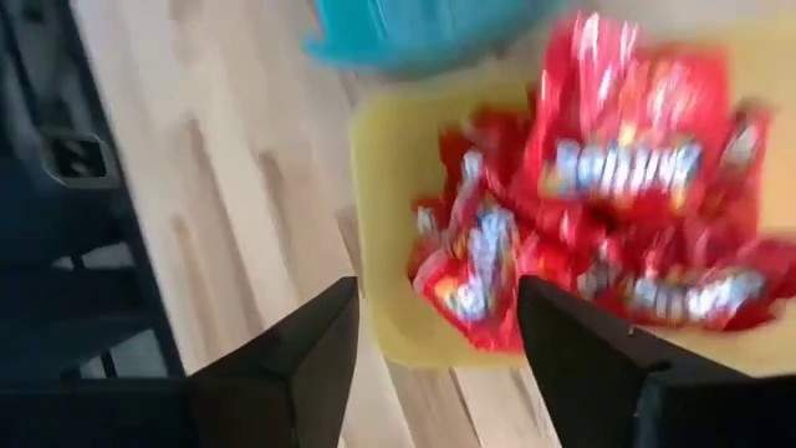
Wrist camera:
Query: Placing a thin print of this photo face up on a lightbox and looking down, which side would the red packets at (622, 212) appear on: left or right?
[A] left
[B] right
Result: B
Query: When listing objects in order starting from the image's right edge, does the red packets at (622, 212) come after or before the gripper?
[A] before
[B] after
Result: A
